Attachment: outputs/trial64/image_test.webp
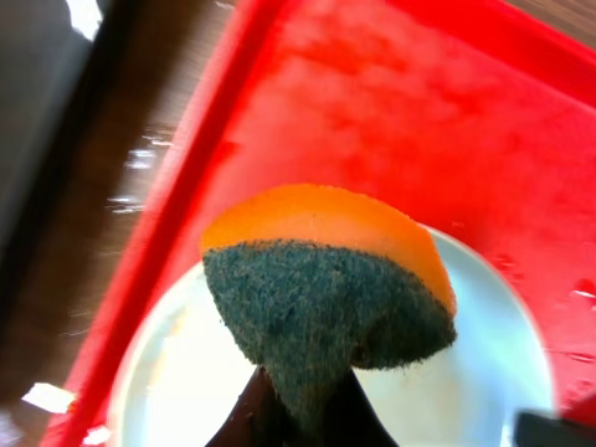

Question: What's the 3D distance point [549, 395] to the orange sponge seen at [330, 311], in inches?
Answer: 6.7 inches

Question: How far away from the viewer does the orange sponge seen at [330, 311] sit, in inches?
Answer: 2.8 inches

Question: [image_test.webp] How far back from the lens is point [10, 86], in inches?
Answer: 6.7 inches

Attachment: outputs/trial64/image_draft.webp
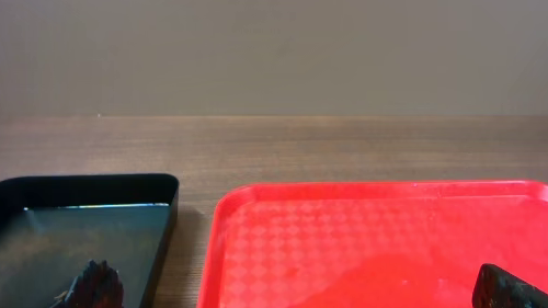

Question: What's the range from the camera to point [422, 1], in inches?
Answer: 20.7 inches

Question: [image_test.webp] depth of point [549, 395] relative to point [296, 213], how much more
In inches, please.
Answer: 4.1 inches

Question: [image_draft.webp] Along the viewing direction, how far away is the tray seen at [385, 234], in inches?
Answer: 13.8 inches

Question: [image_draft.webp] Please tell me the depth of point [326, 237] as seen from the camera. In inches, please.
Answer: 13.7 inches

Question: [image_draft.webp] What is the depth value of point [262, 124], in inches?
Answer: 22.9 inches

